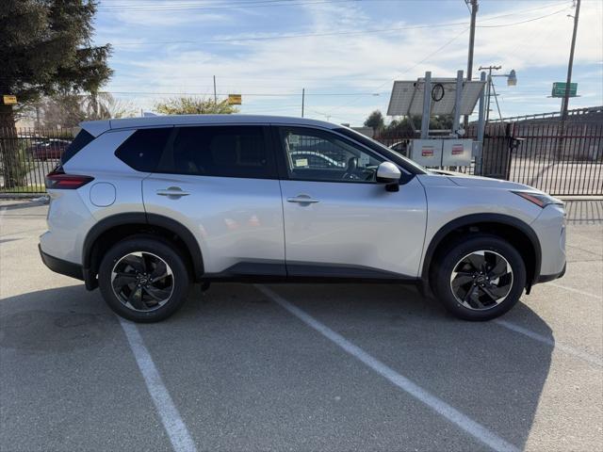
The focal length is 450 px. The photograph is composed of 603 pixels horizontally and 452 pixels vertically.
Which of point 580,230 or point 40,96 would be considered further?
point 40,96

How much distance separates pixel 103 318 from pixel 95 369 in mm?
989

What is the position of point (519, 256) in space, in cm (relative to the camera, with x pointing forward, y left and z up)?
(392, -191, -27)

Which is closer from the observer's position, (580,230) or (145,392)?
(145,392)

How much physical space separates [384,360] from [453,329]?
35.5 inches

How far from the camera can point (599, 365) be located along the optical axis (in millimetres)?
3318

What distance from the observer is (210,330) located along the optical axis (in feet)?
12.9

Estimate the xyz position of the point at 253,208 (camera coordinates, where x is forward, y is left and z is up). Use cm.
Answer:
(379, 40, 15)

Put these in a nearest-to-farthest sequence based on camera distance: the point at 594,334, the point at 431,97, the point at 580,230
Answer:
the point at 594,334 < the point at 580,230 < the point at 431,97

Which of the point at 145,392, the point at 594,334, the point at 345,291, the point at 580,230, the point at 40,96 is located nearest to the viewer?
the point at 145,392

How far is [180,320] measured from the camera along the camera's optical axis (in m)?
4.14

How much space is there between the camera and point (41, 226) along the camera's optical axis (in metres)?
8.36

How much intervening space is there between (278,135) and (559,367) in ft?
9.43

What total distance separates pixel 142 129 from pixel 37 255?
3.52 metres

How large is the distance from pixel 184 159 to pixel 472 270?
2.74 meters

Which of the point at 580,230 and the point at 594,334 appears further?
the point at 580,230

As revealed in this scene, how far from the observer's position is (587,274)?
5566 millimetres

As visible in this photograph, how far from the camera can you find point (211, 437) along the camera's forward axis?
2.54 metres

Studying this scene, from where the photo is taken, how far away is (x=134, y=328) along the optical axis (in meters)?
3.98

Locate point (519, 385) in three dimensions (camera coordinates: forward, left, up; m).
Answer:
(3.06, -1.49, -1.09)

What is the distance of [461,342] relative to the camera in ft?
12.1

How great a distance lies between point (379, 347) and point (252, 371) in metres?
1.06

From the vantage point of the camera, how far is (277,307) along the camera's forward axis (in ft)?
14.7
